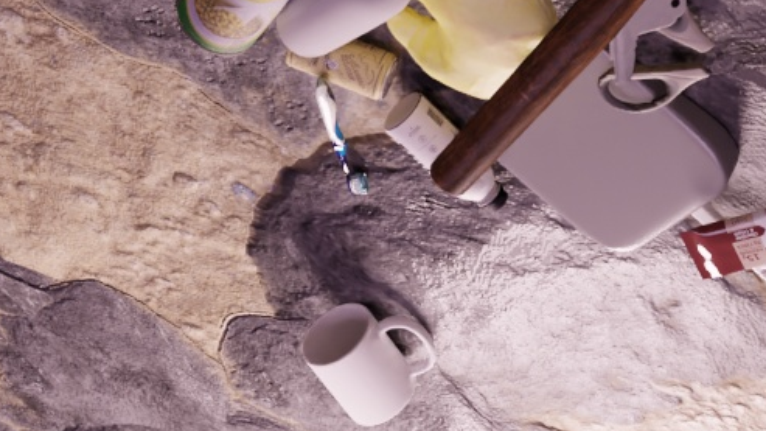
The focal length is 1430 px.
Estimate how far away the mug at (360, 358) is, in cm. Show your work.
Opposite edges: (318, 316), (408, 406)
Actual size parallel to the image plane ≈ 11.9 cm
Size in the image = √((408 - 318)² + (406 - 316)²) = 127 px
Depth = focal length · actual size / size in the image = 1430 · 11.9 / 127 = 134.0 cm
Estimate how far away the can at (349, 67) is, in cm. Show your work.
Opposite edges: (287, 51), (390, 89)
Actual size parallel to the image plane ≈ 8.4 cm
Size in the image = √((390 - 287)² + (89 - 51)²) = 110 px
Depth = focal length · actual size / size in the image = 1430 · 8.4 / 110 = 109.2 cm
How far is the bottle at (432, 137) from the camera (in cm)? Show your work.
Opposite edges: (395, 104), (500, 205)
Actual size parallel to the image plane ≈ 11.5 cm
Size in the image = √((500 - 395)² + (205 - 104)²) = 146 px
Depth = focal length · actual size / size in the image = 1430 · 11.5 / 146 = 112.6 cm
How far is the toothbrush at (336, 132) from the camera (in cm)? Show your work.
Opposite edges: (317, 80), (364, 195)
Actual size parallel to the image plane ≈ 9.9 cm
Size in the image = √((364 - 317)² + (195 - 80)²) = 124 px
Depth = focal length · actual size / size in the image = 1430 · 9.9 / 124 = 114.2 cm
